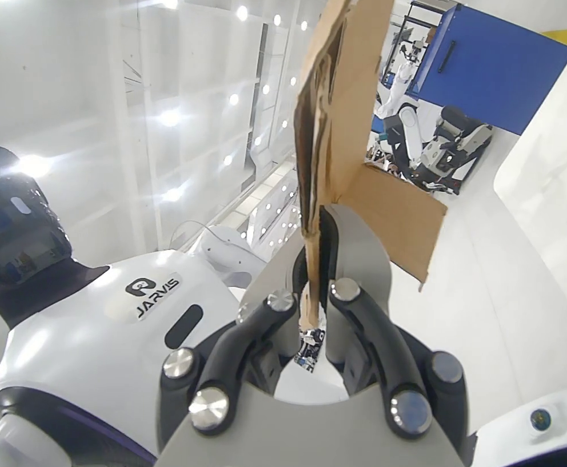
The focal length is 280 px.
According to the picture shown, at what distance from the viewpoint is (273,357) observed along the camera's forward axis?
0.08 m

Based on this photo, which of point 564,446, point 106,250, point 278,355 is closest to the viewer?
point 278,355

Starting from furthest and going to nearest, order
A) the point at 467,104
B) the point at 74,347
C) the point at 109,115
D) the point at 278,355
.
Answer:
the point at 109,115 → the point at 467,104 → the point at 74,347 → the point at 278,355

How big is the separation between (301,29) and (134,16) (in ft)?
12.72

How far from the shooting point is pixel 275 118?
21.694ft

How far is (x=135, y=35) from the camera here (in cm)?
362.5

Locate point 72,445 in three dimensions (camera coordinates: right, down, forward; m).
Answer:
(-0.234, 0.235, 0.305)

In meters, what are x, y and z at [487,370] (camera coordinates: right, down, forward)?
(1.049, 0.702, 1.315)

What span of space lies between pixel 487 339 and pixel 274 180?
6135mm

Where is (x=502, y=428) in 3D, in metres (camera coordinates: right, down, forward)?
(0.572, 0.514, 0.659)

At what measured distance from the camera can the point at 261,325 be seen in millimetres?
80

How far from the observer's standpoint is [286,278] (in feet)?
0.32

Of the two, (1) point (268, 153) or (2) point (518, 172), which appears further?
(1) point (268, 153)

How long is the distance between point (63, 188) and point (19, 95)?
1.24 m

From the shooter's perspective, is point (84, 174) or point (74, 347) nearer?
point (74, 347)

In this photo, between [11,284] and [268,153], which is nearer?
[11,284]

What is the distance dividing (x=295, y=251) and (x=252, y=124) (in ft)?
21.79

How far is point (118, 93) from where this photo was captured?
3.78 meters

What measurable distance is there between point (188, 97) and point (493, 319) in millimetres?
5053

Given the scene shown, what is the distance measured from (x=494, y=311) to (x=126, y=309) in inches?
69.75

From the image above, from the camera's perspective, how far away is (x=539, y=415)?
55.4cm

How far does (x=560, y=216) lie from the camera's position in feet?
1.23

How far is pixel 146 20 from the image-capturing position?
3587 mm
